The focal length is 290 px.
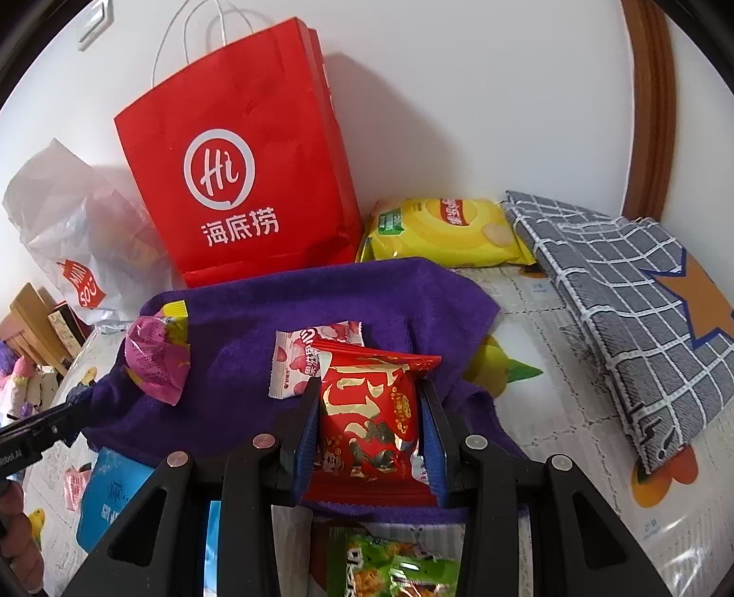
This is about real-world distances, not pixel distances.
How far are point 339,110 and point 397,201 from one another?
13.5 cm

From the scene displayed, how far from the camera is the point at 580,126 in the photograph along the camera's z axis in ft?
0.893

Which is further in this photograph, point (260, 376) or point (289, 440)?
point (260, 376)

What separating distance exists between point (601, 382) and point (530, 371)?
0.063m

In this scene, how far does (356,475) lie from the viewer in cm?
8.3

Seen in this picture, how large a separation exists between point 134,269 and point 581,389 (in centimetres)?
48.2

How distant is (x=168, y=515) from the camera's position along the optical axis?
4.0cm

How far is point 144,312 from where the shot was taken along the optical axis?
0.281 metres

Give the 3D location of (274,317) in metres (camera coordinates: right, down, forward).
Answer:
(-0.092, 0.018, 0.281)

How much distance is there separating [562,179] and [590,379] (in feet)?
1.012

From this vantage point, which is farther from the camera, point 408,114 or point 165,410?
point 408,114

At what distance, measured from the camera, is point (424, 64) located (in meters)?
0.252

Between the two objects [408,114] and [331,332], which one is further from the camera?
[408,114]

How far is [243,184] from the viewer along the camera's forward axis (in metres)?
0.242

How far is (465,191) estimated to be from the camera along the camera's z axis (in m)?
0.358

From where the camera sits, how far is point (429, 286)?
23.8 cm

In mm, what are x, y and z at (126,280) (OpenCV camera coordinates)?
(-310, -28, 282)

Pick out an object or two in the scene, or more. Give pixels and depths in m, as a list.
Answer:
- red paper bag [241,175]: 0.237 m
- white strawberry packet [298,360]: 0.211 m
- red snack packet [369,417]: 0.091 m
